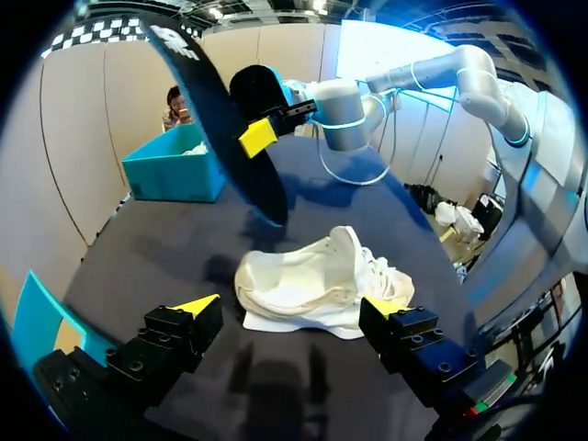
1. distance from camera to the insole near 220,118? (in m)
I'd estimate 0.125 m.
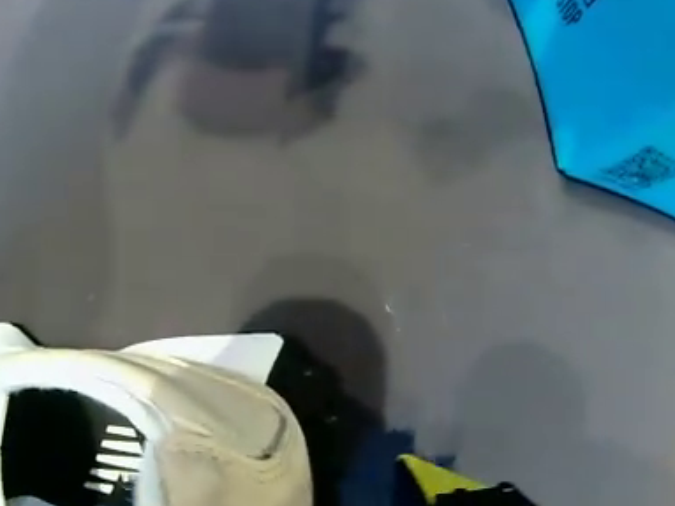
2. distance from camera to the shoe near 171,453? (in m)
I'd estimate 0.056 m.
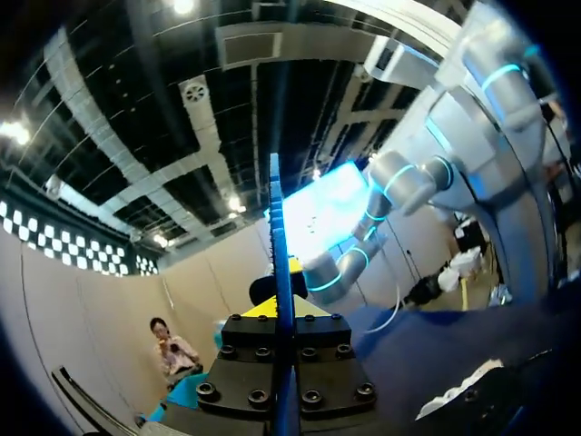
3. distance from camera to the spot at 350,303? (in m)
I'd estimate 2.060 m.
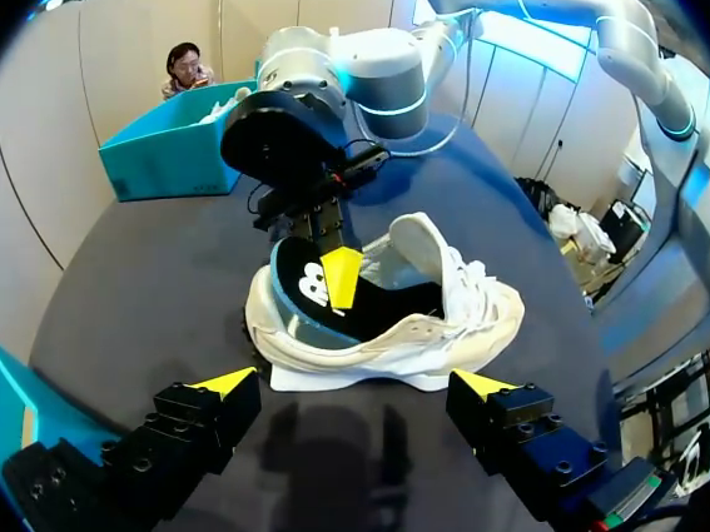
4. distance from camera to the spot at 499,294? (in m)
I'd estimate 0.237 m.
